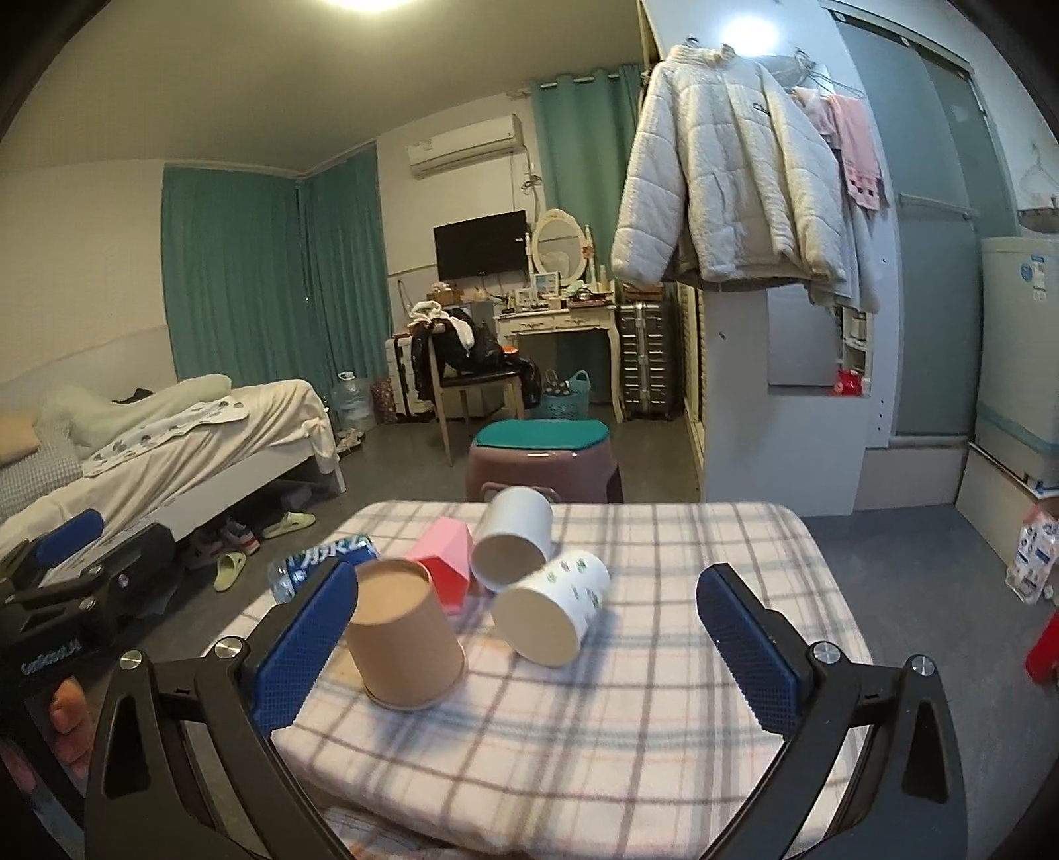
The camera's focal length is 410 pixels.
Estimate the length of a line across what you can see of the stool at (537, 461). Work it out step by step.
Real size: about 33.4 cm
Opposite edges: (468, 461), (615, 461)
Apparent size = 615 - 468 = 147 px
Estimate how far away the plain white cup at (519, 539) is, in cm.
37.8
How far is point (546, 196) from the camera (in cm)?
250.1
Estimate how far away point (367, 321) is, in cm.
335.3
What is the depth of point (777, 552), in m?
0.355
